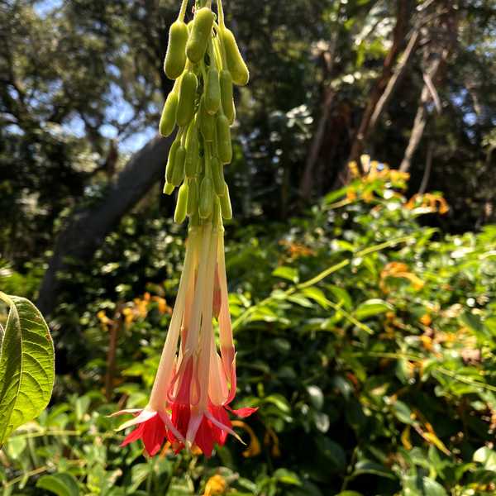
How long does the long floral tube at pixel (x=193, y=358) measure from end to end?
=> approx. 0.073 metres
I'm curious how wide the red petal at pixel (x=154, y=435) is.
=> approx. 0.007 metres
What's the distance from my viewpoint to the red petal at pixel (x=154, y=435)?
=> approx. 0.207 metres
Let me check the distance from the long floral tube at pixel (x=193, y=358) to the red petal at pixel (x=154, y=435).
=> approx. 0.027 metres
